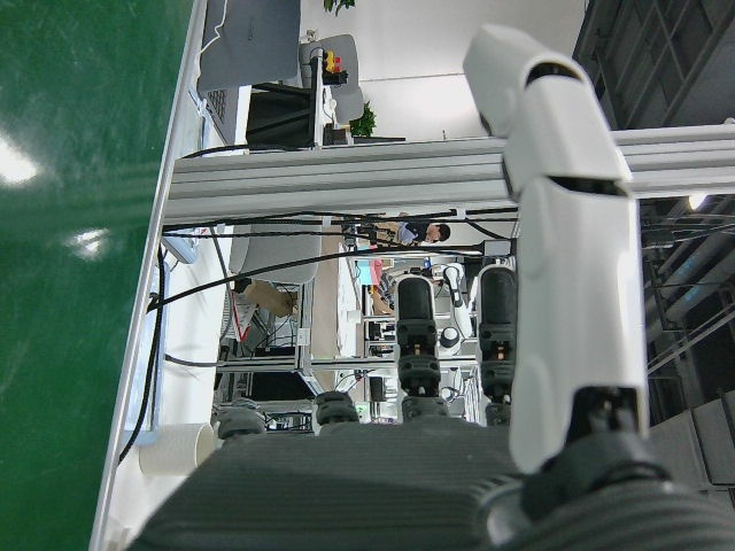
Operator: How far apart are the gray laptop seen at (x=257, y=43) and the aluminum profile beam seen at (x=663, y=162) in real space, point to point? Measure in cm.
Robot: approximately 94.5 cm
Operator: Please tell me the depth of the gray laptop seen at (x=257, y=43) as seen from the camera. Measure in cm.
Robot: approximately 116.2 cm
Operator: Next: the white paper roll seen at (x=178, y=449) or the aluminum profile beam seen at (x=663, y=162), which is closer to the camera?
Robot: the aluminum profile beam
